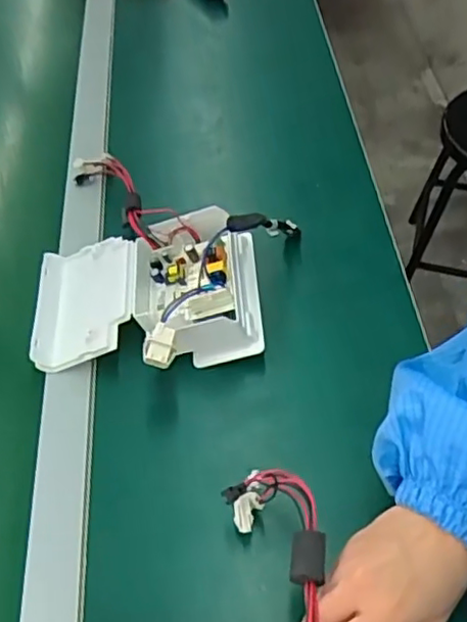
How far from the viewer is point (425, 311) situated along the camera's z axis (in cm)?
153.5

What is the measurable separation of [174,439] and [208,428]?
3.0 centimetres

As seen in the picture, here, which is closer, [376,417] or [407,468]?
[407,468]

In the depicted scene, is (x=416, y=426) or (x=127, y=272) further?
(x=127, y=272)

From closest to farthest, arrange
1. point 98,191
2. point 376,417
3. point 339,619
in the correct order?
point 339,619 < point 376,417 < point 98,191

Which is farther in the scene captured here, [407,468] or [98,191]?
[98,191]

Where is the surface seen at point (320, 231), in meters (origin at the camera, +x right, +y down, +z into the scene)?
(0.088, -0.080, 0.656)

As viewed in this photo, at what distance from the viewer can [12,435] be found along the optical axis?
1226 millimetres

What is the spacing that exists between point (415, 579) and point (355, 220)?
387 millimetres

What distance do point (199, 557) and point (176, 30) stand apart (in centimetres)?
74.1

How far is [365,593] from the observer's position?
0.352 meters

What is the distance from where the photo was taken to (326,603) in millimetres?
370

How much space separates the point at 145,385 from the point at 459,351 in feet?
0.834

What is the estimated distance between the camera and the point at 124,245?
1.982 feet

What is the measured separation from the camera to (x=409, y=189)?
71.40 inches

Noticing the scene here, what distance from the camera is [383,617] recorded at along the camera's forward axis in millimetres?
346

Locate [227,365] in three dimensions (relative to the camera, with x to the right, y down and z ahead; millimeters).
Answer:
(-5, 47, 557)

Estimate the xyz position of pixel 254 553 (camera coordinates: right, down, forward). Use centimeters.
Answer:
(1.6, 17.9, 47.1)

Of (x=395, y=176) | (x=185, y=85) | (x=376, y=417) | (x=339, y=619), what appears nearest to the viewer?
(x=339, y=619)

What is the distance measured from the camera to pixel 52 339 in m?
0.558

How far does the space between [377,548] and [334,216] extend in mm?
364

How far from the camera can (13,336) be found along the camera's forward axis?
159.2cm

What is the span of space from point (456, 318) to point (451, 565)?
1272 mm
